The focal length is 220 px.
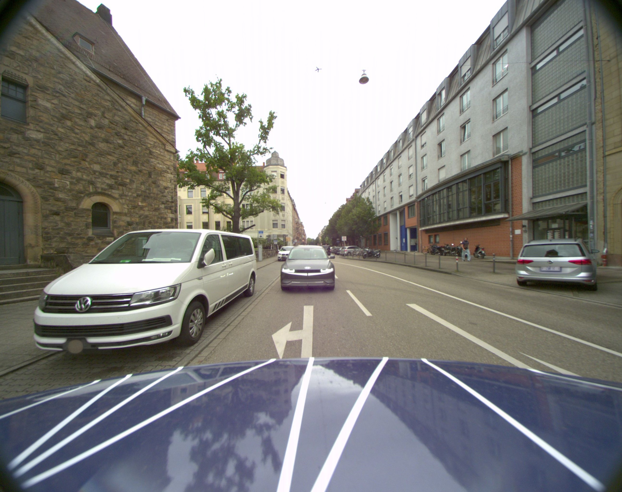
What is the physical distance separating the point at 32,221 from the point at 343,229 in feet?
166

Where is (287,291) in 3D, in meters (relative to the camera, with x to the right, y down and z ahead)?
(-0.81, 1.42, 7.18)

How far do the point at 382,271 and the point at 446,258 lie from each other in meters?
9.42

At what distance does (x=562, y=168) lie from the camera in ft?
41.6

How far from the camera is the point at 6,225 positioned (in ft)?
23.4

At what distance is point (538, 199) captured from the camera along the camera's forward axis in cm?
1393

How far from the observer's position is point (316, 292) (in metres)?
7.86

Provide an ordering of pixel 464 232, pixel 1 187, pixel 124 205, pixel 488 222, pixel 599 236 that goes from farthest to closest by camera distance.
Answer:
pixel 464 232, pixel 488 222, pixel 599 236, pixel 124 205, pixel 1 187

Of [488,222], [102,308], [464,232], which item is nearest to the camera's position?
[102,308]

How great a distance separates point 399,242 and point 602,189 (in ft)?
83.7

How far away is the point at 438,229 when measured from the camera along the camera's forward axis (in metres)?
24.5

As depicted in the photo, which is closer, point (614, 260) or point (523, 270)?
point (523, 270)

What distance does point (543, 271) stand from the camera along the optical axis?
278 inches

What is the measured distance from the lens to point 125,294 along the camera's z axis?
9.17 ft

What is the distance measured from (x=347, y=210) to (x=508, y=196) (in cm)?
3383

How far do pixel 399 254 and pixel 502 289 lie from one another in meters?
21.5

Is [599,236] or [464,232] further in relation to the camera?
[464,232]

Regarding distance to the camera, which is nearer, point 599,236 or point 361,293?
point 361,293

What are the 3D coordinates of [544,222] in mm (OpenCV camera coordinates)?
(14536, -1642, 13655)

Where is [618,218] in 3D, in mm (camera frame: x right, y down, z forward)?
(14186, -1370, 10112)

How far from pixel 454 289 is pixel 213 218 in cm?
4631

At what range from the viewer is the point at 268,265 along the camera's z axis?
753 inches

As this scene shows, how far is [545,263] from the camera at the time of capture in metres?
7.01
